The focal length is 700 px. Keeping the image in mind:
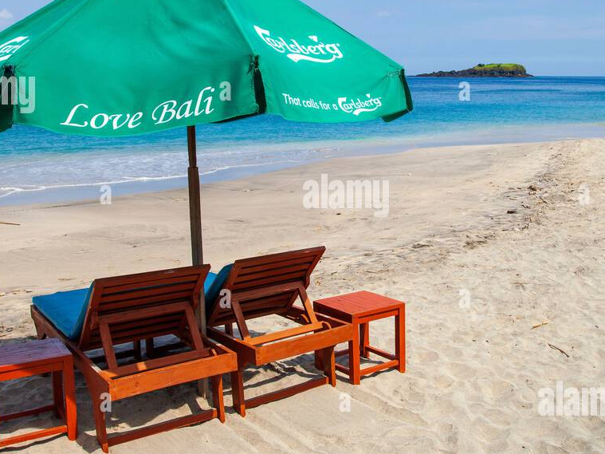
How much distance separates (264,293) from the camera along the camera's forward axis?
4.70 m

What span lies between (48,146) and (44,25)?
1003 inches

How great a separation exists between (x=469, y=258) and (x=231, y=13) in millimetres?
5193

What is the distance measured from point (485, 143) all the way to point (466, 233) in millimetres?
18828

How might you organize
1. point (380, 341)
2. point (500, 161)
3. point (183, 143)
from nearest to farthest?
1. point (380, 341)
2. point (500, 161)
3. point (183, 143)

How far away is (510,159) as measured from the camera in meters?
19.5

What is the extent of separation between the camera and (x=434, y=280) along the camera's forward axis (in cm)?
736

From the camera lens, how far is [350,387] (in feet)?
16.2

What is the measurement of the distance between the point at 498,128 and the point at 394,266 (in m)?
29.6

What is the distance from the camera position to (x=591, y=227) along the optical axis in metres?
9.32

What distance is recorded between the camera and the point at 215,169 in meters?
20.8

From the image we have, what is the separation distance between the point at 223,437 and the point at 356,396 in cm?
102

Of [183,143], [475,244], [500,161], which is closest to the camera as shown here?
[475,244]

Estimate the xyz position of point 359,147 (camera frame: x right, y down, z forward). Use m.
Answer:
(2.25, -3.15, 27.68)

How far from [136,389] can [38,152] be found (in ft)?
77.7

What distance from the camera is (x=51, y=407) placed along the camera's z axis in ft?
15.1

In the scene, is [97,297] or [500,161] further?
[500,161]

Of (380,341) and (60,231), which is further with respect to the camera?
(60,231)

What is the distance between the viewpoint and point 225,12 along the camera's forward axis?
3.81 meters

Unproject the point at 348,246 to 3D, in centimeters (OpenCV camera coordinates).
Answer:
(63, 26, 951)

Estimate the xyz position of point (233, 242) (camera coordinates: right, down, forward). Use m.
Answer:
(-1.00, 0.22, 10.36)

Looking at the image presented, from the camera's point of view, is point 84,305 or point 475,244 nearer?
point 84,305

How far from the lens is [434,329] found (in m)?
5.91
